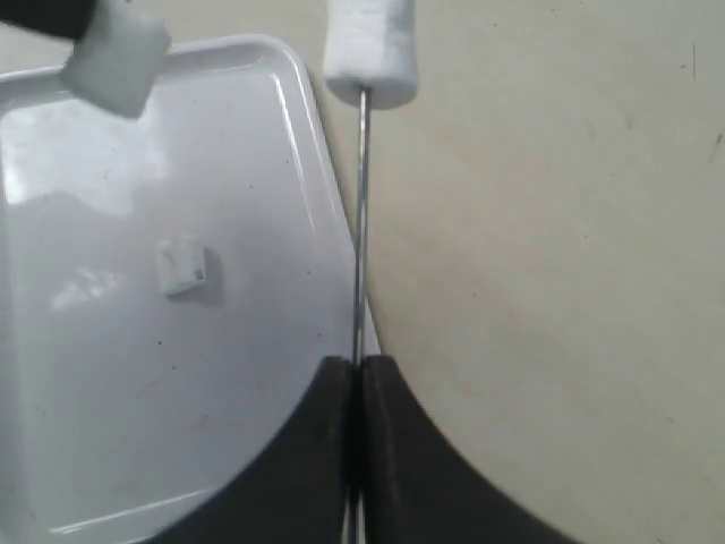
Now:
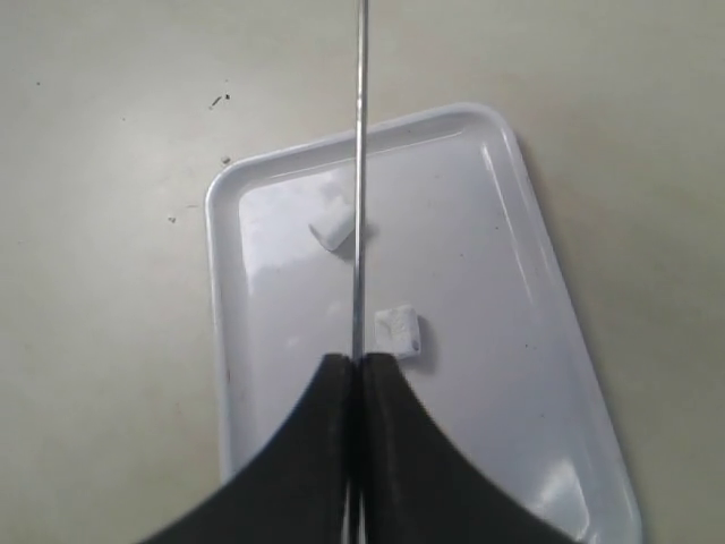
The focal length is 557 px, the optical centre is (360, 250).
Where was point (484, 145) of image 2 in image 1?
[277, 79]
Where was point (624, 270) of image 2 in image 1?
[401, 205]
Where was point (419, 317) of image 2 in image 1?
[205, 248]
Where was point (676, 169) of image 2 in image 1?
[449, 116]
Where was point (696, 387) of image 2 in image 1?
[453, 307]
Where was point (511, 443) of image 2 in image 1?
[290, 365]
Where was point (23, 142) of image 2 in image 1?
out of view
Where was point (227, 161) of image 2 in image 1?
out of view
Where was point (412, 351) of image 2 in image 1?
[196, 280]
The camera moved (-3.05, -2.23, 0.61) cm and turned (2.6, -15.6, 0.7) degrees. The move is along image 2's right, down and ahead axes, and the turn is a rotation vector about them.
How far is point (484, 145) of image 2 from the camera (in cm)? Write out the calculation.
In image 1: (277, 79)
Lens distortion: small
With the camera's turn undone = (277, 79) rotated by (-2.6, 15.6, -0.7) degrees = (428, 107)
Parallax in x = 428 - 484 = -56 px
Pixels from centre = 428 - 360 = 68 px
Depth = (focal length × move right - pixels from centre × move ahead) / parallax = (557 × (-3.05) - 68 × 0.61) / (-56) = (-1698.85 - 41.48) / (-56) = -1740.33 / (-56) = 31.1 cm
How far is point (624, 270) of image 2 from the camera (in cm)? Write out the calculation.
In image 1: (401, 205)
Lens distortion: small
With the camera's turn undone = (401, 205) rotated by (-2.6, 15.6, -0.7) degrees = (560, 227)
Parallax in x = 560 - 624 = -64 px
Pixels from centre = 560 - 360 = 200 px
Depth = (focal length × move right - pixels from centre × move ahead) / parallax = (557 × (-3.05) - 200 × 0.61) / (-64) = (-1698.85 - 122) / (-64) = -1820.85 / (-64) = 28.5 cm
